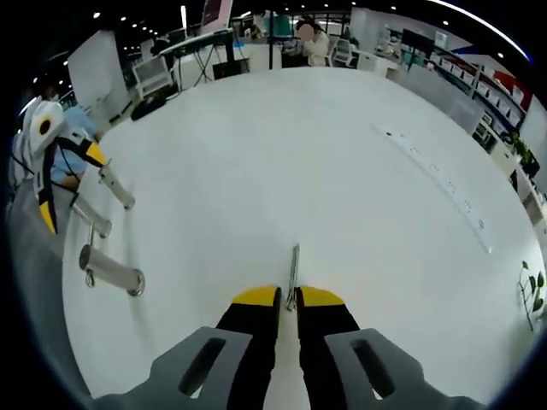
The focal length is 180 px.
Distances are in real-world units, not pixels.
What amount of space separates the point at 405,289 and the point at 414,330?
0.131 ft

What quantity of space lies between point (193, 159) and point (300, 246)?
0.554ft

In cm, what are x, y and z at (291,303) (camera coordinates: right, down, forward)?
(0.6, 6.6, 11.4)

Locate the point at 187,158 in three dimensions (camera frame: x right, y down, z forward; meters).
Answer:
(-0.123, -0.065, 0.206)

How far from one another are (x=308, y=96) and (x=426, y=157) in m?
0.261

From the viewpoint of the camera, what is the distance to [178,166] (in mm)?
198

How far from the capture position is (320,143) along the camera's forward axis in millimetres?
221

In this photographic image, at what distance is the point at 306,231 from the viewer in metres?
0.150

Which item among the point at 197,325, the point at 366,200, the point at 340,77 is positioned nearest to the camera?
the point at 197,325

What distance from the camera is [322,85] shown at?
0.381m

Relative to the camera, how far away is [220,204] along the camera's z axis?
16.4 centimetres

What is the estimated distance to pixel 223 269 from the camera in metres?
0.129

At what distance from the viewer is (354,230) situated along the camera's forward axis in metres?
0.150

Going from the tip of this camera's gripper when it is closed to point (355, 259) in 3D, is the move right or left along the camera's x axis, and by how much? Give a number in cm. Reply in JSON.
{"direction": "right", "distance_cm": 5.5}

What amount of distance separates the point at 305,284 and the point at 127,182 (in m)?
0.261

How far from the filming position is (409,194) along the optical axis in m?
0.176

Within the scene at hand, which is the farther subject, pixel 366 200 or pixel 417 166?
pixel 417 166

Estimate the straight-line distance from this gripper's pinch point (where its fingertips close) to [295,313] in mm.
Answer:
19

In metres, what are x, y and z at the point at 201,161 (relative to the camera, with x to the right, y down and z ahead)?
(-0.099, -0.058, 0.202)

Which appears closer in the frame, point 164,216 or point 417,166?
point 164,216

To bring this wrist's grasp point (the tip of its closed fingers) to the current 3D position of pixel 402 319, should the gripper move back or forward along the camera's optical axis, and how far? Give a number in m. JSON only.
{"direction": "back", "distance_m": 0.023}

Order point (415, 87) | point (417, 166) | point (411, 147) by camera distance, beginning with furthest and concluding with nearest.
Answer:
1. point (415, 87)
2. point (411, 147)
3. point (417, 166)

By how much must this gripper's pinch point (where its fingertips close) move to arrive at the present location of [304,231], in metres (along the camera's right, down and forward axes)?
(0.015, -0.042, 0.024)

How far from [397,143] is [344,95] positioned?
0.200 meters

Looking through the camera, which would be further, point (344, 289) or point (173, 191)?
point (173, 191)

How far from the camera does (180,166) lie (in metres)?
0.198

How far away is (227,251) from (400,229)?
0.160 meters
